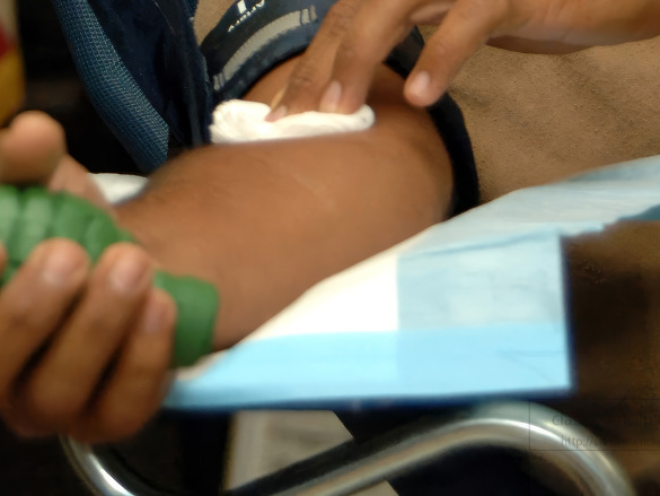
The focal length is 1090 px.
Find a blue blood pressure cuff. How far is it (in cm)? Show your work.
Position in the image: (289, 35)
Opposite edges: (230, 8), (472, 153)
Apparent size = sqrt((472 - 230)**2 + (153 - 8)**2) = 282 px
Real size ~ 13.5 cm
Distance = focal length * real size / apparent size = 1090 * 13.5 / 282 = 52.2 cm
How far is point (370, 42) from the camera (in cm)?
42.8
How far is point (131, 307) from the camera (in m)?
0.303
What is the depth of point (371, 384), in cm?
31.6
